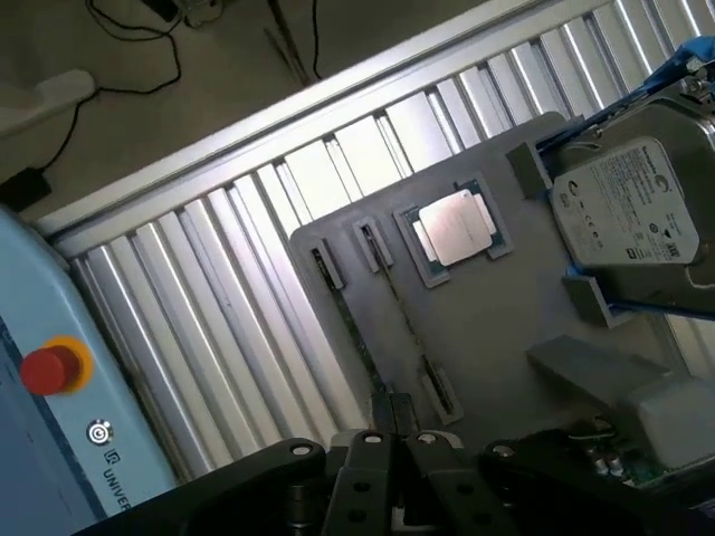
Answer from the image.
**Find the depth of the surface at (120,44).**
1.167 metres

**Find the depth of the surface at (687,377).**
0.173 metres

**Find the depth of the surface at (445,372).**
0.307 metres

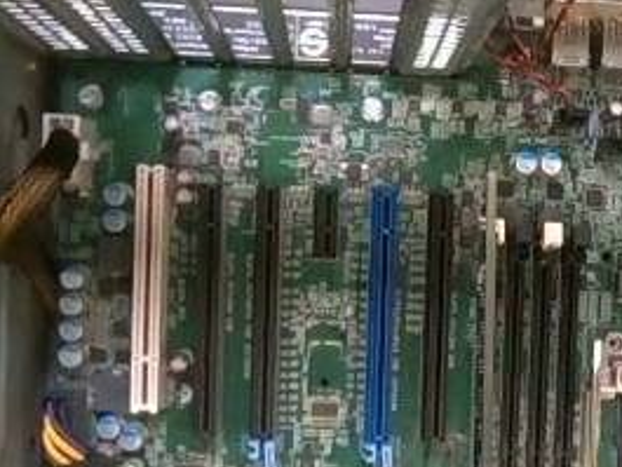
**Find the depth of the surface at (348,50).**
0.312 metres

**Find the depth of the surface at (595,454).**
0.328 metres

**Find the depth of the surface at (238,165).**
0.341 metres

